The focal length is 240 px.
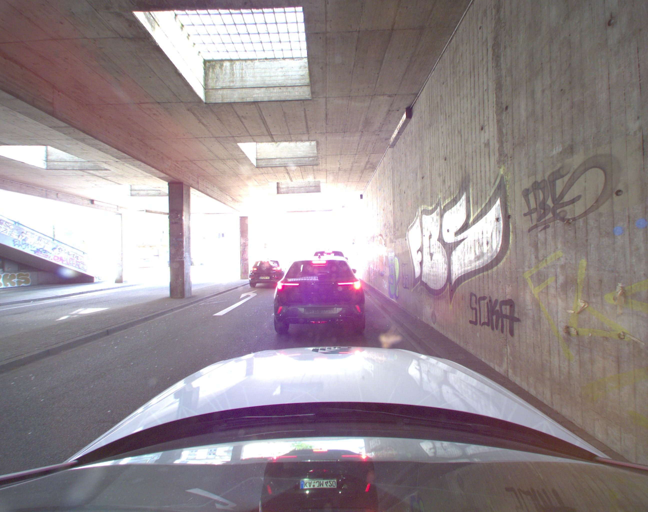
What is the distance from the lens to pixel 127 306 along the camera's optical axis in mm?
7246

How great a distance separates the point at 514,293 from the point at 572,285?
643 mm

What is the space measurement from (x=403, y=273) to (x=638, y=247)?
498 centimetres

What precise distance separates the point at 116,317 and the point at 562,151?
836 centimetres

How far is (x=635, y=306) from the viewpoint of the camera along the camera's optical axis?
1.62 m

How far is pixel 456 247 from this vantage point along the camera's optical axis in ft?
12.6

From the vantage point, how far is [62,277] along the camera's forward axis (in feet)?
50.4

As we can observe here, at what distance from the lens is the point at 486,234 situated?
3096 millimetres

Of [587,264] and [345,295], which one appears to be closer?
[587,264]

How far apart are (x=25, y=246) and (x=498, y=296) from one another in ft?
63.6

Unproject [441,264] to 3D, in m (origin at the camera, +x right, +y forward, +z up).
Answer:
(2.03, 4.37, -0.17)

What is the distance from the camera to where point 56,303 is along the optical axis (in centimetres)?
891

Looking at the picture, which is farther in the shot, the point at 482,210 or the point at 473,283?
the point at 473,283

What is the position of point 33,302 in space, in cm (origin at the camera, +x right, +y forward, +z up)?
(-1195, 982, -192)

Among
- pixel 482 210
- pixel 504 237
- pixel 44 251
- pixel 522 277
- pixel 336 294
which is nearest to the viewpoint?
pixel 522 277

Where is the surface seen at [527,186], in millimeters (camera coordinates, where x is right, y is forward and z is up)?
(2017, 2453, 676)

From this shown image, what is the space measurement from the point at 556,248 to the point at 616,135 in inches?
35.3

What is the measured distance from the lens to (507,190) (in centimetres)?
273

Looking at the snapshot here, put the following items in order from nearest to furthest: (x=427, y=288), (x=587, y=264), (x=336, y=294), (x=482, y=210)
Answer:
(x=587, y=264), (x=482, y=210), (x=336, y=294), (x=427, y=288)

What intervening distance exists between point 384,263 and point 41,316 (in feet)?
33.5

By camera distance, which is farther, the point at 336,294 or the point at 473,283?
the point at 336,294

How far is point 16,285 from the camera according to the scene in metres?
13.1

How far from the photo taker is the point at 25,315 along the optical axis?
692cm
